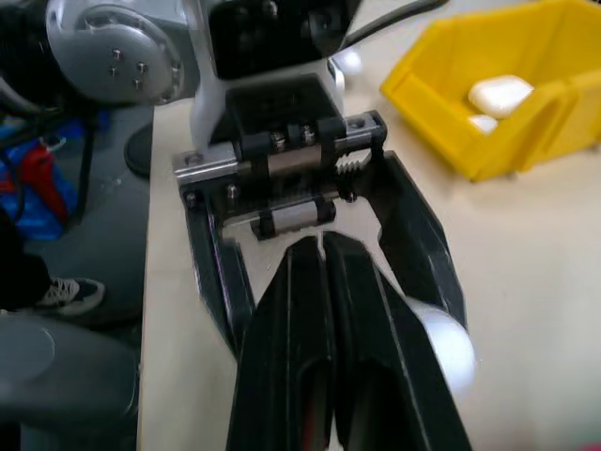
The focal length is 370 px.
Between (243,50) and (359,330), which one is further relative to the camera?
(243,50)

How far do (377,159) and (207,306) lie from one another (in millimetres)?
84

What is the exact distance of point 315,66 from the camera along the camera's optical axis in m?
0.14

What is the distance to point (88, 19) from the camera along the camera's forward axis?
173 millimetres

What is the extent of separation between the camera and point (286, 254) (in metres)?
0.08

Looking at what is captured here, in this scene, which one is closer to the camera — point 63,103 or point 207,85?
point 207,85

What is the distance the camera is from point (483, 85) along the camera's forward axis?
1.092ft

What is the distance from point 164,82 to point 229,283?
0.14 meters

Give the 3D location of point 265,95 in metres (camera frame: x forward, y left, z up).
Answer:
(0.135, 0.012, 0.046)

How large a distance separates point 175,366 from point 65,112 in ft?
0.56

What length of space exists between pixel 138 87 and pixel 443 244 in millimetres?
172

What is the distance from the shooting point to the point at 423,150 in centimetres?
30.9

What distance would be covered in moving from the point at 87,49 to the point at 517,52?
1.163ft

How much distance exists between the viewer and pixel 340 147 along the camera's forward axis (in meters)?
0.14

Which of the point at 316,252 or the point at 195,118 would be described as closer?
the point at 316,252

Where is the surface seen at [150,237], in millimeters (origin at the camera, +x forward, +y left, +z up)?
(257, 103, -10)

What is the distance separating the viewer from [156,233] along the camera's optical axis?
25.9cm

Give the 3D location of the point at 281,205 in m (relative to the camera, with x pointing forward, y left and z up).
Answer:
(0.145, 0.007, 0.007)

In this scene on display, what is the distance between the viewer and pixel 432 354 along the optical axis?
60 mm

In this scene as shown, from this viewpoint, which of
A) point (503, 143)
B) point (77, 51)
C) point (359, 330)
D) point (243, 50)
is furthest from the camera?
point (503, 143)

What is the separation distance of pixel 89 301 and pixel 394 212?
105.4cm

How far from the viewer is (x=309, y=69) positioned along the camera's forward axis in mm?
139

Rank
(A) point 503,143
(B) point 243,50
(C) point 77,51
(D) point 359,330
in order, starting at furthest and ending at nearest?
(A) point 503,143
(C) point 77,51
(B) point 243,50
(D) point 359,330
